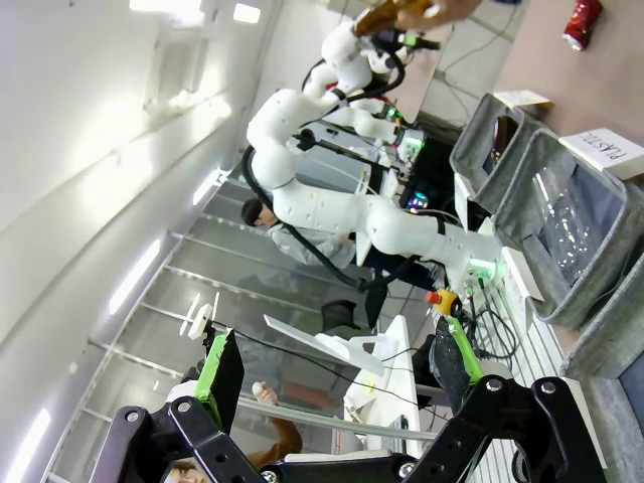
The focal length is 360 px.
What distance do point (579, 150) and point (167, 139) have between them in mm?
3348

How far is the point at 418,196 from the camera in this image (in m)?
2.045

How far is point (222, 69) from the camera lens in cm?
388.4

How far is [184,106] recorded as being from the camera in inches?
126.95

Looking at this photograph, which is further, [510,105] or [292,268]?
[292,268]

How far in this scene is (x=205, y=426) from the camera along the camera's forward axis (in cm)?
8.9

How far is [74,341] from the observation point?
2.297 metres

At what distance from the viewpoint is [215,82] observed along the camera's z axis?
3791 millimetres

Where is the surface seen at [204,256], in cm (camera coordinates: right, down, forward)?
(-133.7, 8.6, 404.5)

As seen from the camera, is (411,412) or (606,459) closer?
(606,459)

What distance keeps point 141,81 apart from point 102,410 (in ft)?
8.053

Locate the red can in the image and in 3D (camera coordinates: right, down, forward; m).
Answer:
(584, 20), at (0.527, -0.458, 0.493)

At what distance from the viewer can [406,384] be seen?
1041 millimetres

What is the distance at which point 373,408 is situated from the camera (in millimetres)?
1208

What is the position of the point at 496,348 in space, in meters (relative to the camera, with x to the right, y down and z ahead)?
(0.445, 0.255, 0.841)

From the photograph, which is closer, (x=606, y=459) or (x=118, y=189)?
(x=606, y=459)

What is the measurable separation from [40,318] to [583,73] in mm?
2765

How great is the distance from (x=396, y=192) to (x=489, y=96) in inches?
49.86
